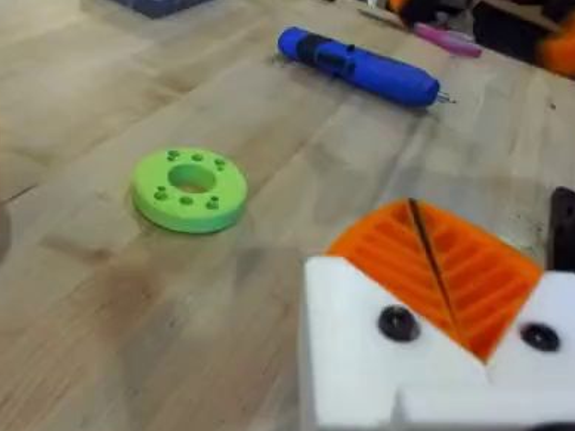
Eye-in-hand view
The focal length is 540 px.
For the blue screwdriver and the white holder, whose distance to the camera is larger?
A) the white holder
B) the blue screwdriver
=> B
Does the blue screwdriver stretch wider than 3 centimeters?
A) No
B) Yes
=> B
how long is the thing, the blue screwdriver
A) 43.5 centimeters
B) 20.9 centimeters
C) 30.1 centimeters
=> B
